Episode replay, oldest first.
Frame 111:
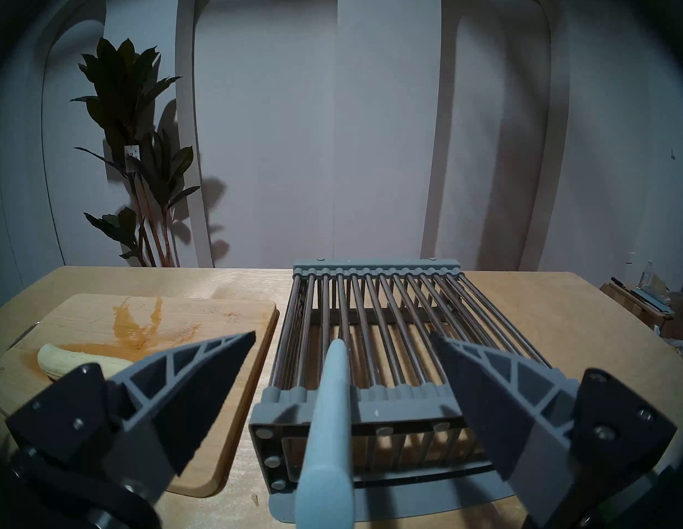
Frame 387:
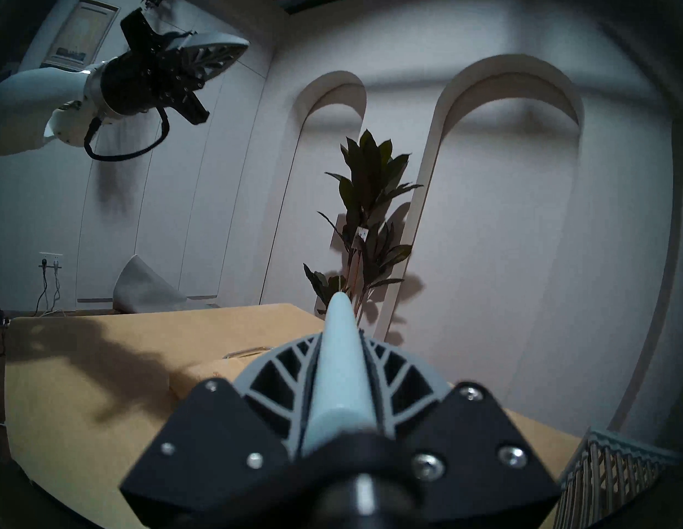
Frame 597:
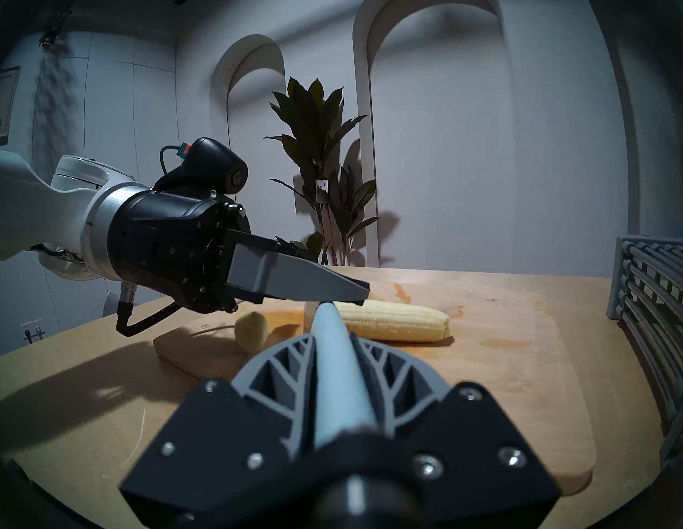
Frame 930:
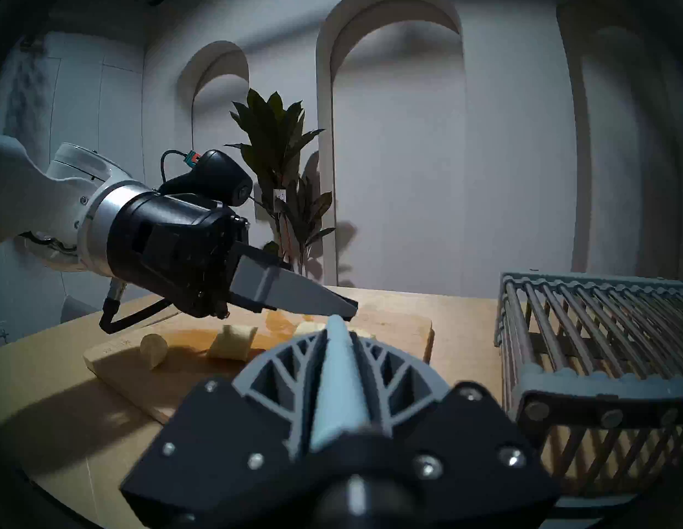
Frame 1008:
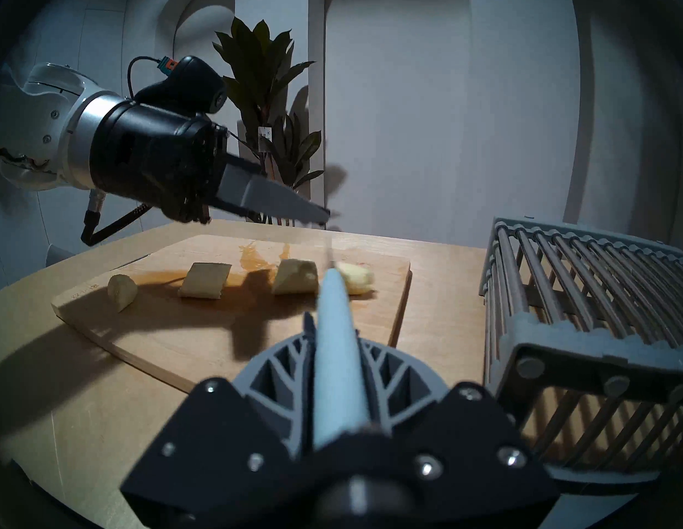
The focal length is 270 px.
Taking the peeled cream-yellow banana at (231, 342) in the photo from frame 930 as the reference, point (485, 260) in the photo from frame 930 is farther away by one hundred two centimetres.
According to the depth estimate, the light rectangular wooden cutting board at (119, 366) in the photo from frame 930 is twenty-four centimetres from the camera.
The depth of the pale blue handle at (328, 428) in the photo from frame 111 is nine centimetres.
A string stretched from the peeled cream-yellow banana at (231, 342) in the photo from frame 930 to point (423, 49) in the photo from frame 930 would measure one hundred seventy-nine centimetres.
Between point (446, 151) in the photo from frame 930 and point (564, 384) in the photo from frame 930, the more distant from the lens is point (446, 151) in the photo from frame 930.
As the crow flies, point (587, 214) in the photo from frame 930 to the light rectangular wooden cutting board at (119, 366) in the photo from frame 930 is one hundred eighty-two centimetres.
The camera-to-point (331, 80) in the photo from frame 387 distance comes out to two hundred five centimetres.
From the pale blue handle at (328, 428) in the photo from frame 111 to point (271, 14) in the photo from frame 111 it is one hundred eighty centimetres.
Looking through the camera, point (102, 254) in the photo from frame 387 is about one hundred seventy-five centimetres away.
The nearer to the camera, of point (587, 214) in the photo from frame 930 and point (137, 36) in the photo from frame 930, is point (587, 214) in the photo from frame 930.
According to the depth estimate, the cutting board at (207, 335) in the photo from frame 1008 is twenty centimetres from the camera.
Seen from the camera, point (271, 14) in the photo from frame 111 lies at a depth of one hundred nineteen centimetres.
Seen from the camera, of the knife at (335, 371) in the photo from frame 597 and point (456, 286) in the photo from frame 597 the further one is point (456, 286) in the photo from frame 597.
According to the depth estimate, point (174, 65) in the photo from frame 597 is two hundred three centimetres from the camera.
